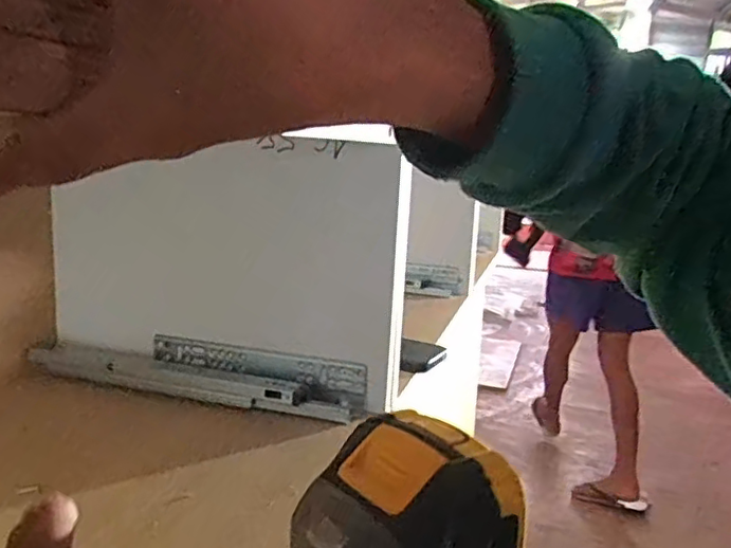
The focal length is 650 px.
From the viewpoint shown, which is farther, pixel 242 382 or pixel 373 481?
pixel 242 382

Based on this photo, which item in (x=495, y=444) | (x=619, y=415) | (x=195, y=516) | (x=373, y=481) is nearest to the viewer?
(x=373, y=481)

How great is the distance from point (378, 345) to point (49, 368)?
345 millimetres

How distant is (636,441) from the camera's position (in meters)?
2.227

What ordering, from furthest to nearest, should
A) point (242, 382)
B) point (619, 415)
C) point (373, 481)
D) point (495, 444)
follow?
point (495, 444) → point (619, 415) → point (242, 382) → point (373, 481)

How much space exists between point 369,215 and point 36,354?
0.391m

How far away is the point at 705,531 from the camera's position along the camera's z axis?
2186mm

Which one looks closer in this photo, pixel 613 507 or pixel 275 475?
pixel 275 475

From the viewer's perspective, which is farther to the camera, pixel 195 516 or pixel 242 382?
pixel 242 382

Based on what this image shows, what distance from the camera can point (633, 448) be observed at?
2.230 metres

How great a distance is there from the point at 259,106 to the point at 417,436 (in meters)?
0.138

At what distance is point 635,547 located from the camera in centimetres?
219.2

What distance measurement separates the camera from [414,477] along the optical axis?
234mm

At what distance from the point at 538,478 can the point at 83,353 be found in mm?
2097

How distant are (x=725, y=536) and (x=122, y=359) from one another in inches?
88.04

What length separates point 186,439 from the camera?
1.939ft

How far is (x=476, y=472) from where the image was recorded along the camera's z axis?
23.0 centimetres

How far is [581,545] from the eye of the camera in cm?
217.0

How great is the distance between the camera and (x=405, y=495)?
0.751 ft

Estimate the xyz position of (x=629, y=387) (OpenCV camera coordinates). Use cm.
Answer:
(90.3, 38.8, 220.4)

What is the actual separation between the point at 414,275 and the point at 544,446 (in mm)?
1780

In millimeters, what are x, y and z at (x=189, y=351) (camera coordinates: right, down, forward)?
(-181, 80, 668)

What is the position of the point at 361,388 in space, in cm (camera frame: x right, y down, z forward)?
(-0.4, 11.0, 62.2)
